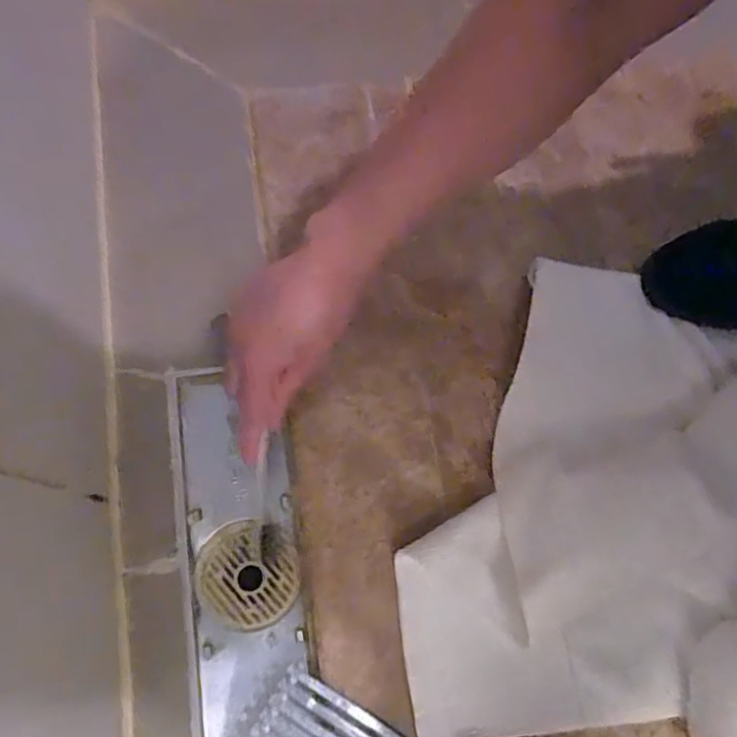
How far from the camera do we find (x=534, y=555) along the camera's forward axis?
37.5 cm

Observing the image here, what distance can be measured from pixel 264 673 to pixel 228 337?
0.239 meters

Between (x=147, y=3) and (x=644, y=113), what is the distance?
17.74 inches

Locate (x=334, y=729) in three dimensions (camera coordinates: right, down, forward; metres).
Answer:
(-0.021, 0.221, 0.381)

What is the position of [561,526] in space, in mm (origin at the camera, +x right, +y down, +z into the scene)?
(117, 97, 379)

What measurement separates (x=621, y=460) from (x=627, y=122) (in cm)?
29.9

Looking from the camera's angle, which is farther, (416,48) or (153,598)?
(416,48)

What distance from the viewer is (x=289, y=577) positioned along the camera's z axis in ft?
1.431

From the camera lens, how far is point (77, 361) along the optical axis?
44.9 centimetres

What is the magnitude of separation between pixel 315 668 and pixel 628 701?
0.199 m

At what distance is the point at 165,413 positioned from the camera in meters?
0.457

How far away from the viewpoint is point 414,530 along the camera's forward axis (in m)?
0.421

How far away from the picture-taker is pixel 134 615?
1.349 feet

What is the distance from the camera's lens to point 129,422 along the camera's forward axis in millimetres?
452

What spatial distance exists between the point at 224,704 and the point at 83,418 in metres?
0.217

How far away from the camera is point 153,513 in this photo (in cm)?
43.6

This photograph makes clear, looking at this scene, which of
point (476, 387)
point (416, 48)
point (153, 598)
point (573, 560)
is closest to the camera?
point (573, 560)

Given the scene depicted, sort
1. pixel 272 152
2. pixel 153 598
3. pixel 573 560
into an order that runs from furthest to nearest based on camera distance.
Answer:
pixel 272 152 → pixel 153 598 → pixel 573 560

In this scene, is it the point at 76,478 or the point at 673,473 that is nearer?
the point at 673,473

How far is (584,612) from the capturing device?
38.4 centimetres

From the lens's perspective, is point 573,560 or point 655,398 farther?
point 655,398

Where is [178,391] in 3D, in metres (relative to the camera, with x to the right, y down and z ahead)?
(-0.141, 0.017, 0.462)

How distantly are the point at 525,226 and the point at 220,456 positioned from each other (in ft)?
0.973
